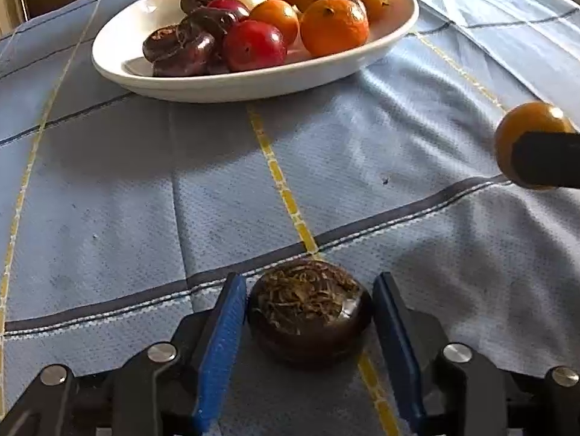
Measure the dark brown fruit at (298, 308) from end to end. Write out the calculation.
Physical size ≈ 3.9 cm
Endpoints: (251, 290), (361, 334)
Size in the image = √((361 − 251)² + (334 − 290)²) = 118 px
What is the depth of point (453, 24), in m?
0.296
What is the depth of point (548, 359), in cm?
11.1
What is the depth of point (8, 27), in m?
0.758
